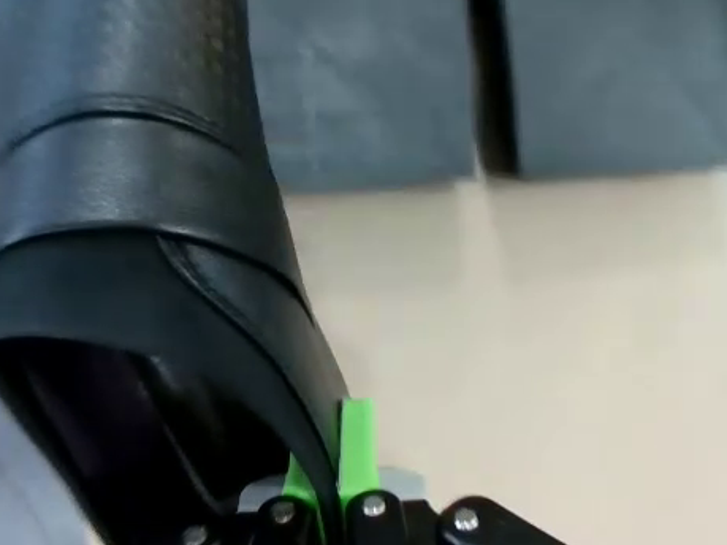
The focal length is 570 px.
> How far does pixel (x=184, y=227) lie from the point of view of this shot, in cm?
9.5 centimetres
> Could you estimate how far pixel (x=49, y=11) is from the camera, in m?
0.099 metres
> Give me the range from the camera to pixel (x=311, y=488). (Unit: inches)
4.4 inches
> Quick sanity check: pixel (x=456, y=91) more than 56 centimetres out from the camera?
no
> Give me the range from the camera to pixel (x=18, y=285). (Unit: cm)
8.5 centimetres
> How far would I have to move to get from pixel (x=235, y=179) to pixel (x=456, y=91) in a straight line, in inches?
10.0 inches
